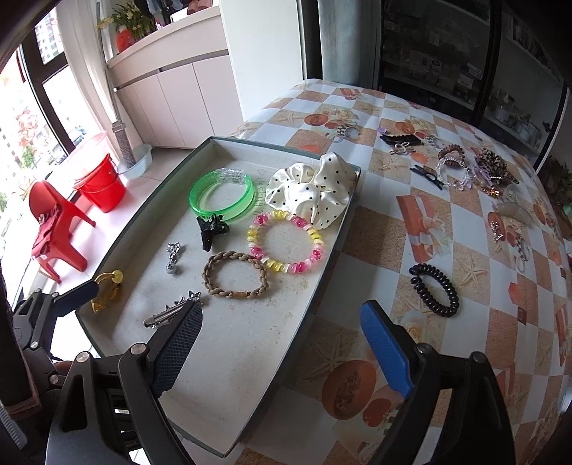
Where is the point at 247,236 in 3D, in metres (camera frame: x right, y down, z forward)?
(-0.033, -0.007, 0.217)

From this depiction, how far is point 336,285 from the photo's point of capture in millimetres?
190

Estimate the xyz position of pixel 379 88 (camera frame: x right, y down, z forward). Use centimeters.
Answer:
(41.8, -65.6, 68.8)

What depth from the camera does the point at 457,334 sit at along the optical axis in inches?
5.74

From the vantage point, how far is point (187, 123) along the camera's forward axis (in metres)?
1.046

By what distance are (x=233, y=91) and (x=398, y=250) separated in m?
0.934

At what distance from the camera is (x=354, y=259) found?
201 millimetres

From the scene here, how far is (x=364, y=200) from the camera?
0.784 feet

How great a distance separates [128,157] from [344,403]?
1.719 m

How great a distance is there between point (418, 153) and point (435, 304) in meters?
0.250

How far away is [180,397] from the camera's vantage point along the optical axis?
14.2cm

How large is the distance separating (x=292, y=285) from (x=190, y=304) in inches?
4.07

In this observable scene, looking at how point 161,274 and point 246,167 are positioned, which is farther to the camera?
point 246,167

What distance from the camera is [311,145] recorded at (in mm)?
300

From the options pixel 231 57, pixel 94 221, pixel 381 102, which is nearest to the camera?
pixel 381 102

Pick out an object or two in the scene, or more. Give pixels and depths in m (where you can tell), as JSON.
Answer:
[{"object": "translucent green plastic bangle", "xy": [222, 195]}, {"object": "pale speckled floor", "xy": [229, 358], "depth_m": 0.161}, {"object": "glossy orange-and-white checked oilcloth", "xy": [447, 222], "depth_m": 0.211}, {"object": "pink-and-yellow spiral hair tie", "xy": [286, 241]}, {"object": "black coiled hair tie", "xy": [434, 288]}, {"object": "braided tan hair band", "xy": [234, 274]}]

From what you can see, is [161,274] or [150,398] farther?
[161,274]

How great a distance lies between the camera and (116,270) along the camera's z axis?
185 mm
